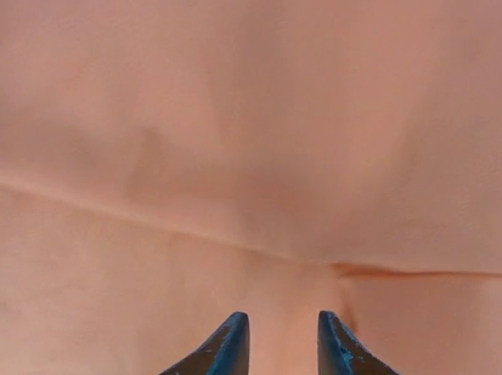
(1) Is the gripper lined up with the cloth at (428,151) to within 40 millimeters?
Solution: no
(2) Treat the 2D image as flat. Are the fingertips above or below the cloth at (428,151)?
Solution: In the 2D image, the fingertips are below the cloth at (428,151).
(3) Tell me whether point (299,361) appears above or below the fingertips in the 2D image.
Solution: In the 2D image, point (299,361) is below the fingertips.
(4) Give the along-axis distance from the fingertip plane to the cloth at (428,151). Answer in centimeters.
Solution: About 4.9 centimeters along the axis.
